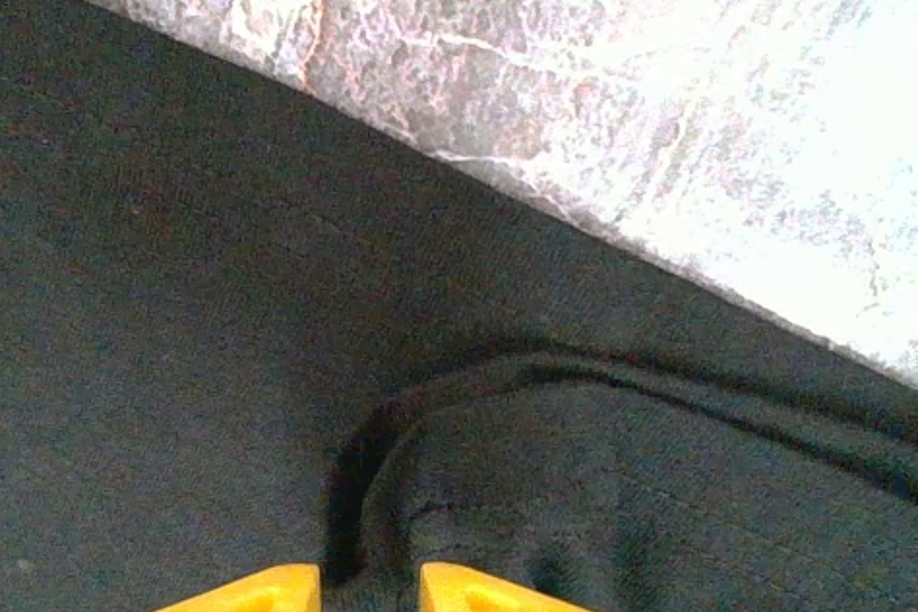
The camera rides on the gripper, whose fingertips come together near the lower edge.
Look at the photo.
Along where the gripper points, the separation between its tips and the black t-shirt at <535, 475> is 1 in.
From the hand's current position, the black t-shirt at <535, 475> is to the right.
